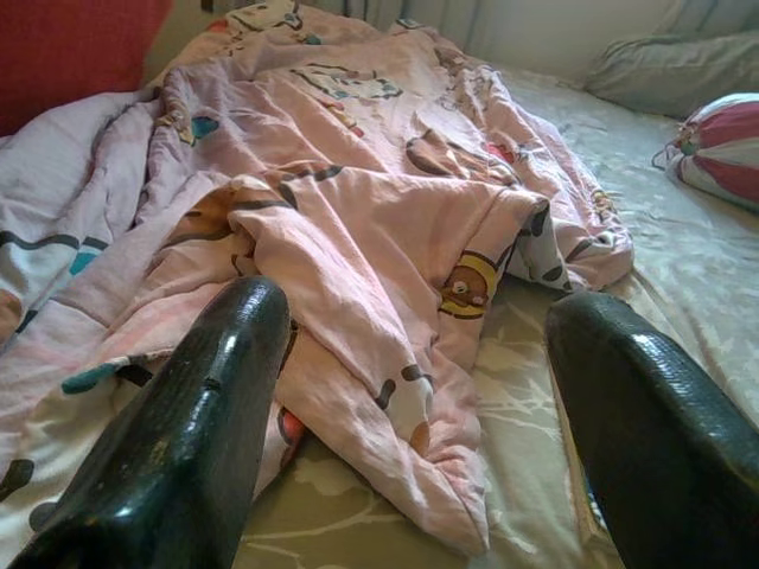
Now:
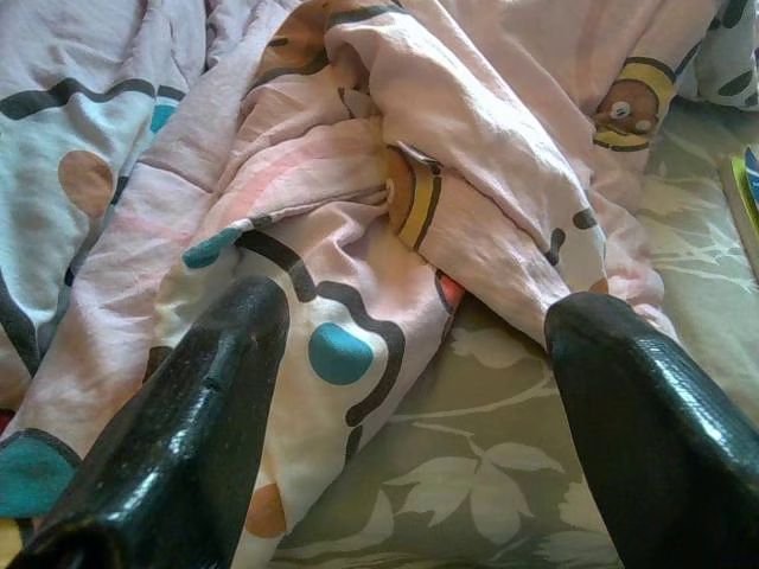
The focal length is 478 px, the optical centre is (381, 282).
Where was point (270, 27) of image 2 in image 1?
[194, 198]
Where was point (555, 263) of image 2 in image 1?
[385, 407]
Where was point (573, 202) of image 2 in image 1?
[401, 358]
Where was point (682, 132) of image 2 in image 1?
[521, 305]
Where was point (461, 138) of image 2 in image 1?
[312, 305]
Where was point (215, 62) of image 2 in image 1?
[141, 221]
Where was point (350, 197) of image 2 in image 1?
hidden
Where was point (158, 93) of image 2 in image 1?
[83, 243]
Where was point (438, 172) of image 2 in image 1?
[294, 328]
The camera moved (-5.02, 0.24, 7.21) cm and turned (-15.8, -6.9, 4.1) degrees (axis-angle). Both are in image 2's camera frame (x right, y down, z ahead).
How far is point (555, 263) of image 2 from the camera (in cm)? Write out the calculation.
Same point in image 1: (385, 407)
Lens distortion: small
With the camera's turn undone = (385, 407) rotated by (15.8, 6.9, -4.1) degrees = (446, 270)
Disparity in x = 446 - 555 = -109 px
Pixels from centre = 446 - 381 = 65 px
Depth = (focal length * move right - pixels from centre * move ahead) / disparity = (478 * (-5.02) - 65 * 7.21) / (-109) = (-2399.56 - 468.65) / (-109) = -2868.21 / (-109) = 26.3 cm
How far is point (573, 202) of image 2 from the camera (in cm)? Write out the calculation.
Same point in image 1: (401, 358)
Lens distortion: small
With the camera's turn undone = (401, 358) rotated by (15.8, 6.9, -4.1) degrees = (460, 222)
Disparity in x = 460 - 573 = -113 px
Pixels from centre = 460 - 381 = 79 px
Depth = (focal length * move right - pixels from centre * move ahead) / disparity = (478 * (-5.02) - 79 * 7.21) / (-113) = (-2399.56 - 569.59) / (-113) = -2969.15 / (-113) = 26.3 cm
